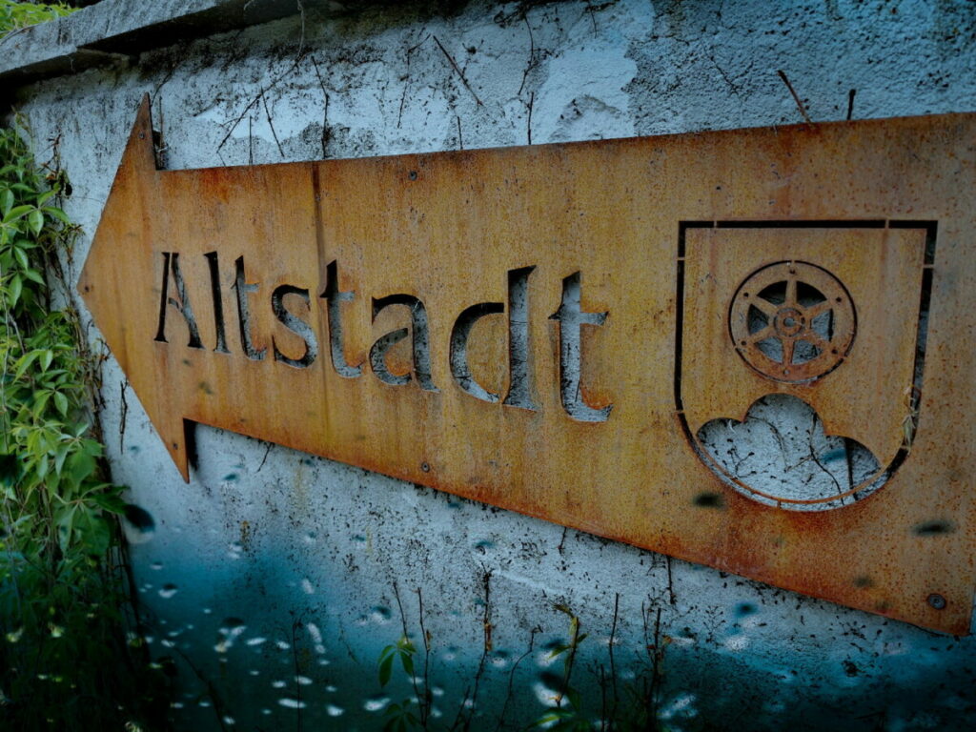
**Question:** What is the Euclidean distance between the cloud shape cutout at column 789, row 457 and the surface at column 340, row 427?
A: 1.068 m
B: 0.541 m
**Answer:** B: 0.541 m

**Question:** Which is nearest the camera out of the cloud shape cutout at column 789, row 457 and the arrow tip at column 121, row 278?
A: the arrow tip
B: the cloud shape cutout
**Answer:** B: the cloud shape cutout

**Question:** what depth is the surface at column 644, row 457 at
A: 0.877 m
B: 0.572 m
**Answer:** A: 0.877 m

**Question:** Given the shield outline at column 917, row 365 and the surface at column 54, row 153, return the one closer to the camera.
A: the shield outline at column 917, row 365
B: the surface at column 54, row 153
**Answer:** A: the shield outline at column 917, row 365

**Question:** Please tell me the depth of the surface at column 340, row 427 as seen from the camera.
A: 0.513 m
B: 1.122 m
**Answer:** B: 1.122 m

